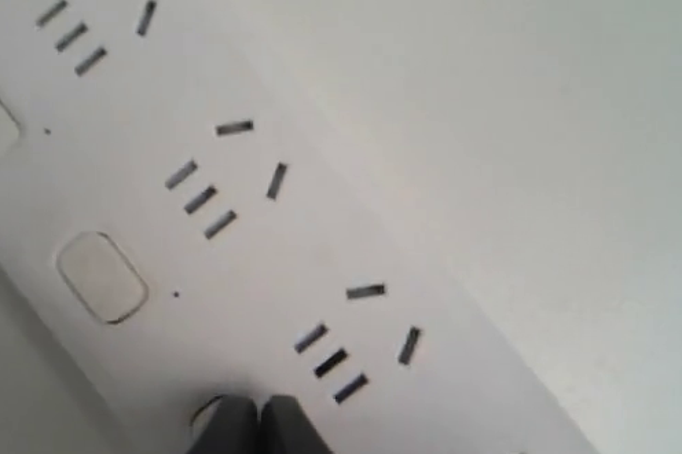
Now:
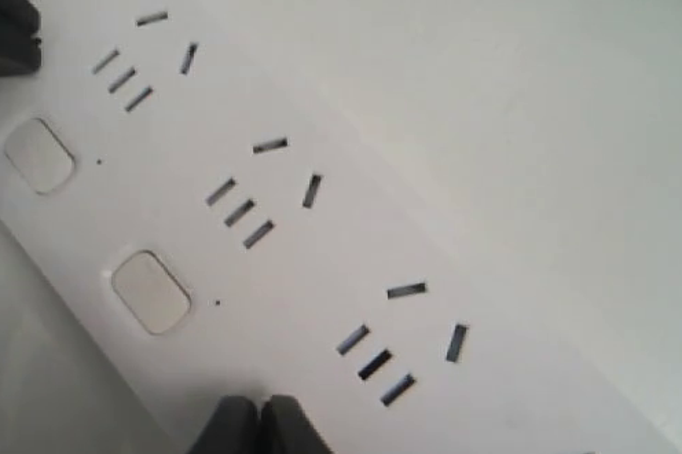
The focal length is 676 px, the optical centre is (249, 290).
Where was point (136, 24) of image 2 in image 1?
out of view
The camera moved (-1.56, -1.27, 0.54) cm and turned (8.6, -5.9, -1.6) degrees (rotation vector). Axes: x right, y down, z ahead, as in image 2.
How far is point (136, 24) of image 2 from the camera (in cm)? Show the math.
Same point in image 1: out of view, so can't triangulate
Depth by eye: about 15.2 cm
